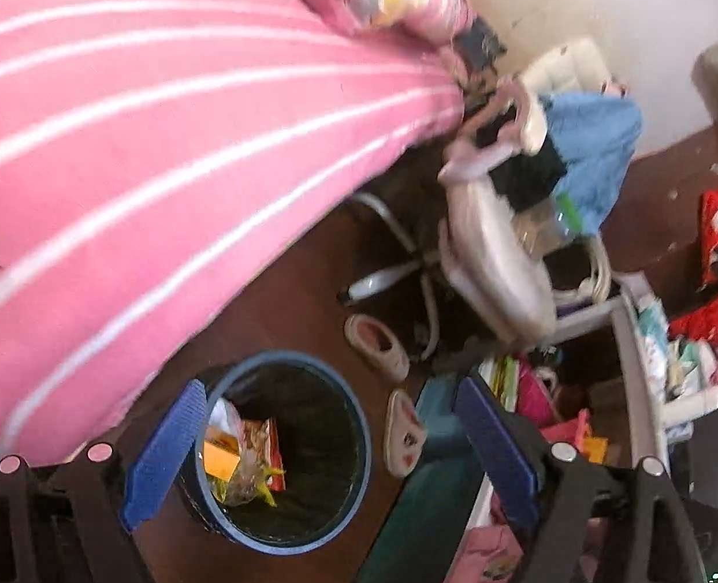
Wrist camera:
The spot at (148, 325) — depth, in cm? 21.0 cm.
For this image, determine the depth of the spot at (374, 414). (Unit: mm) 955 mm.
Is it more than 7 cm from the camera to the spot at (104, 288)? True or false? True.
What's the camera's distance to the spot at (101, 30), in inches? 6.3 in.
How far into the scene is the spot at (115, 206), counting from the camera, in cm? 17.0 cm.
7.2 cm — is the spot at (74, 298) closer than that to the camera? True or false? False.
